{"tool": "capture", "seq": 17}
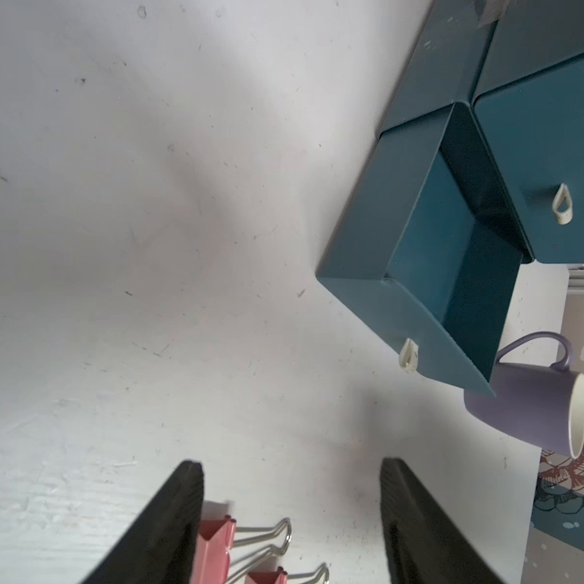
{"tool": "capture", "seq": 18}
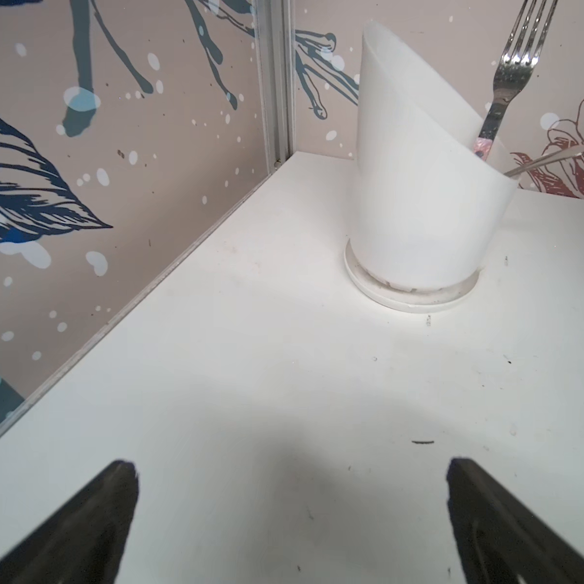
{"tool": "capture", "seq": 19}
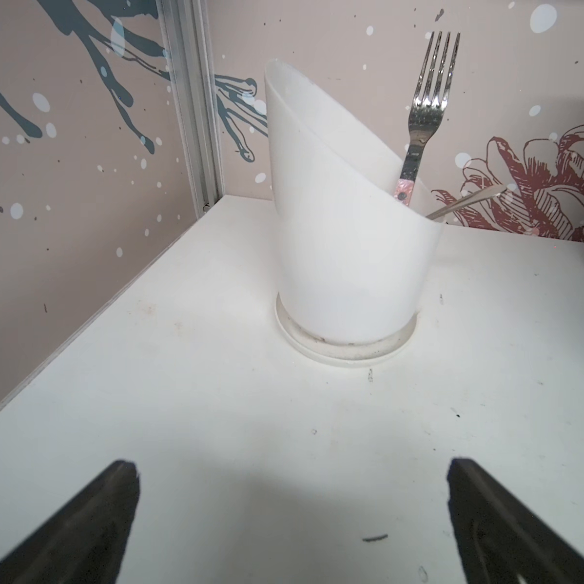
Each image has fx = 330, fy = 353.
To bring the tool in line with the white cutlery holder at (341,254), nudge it right.
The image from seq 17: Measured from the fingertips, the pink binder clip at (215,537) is 12.7 cm away.
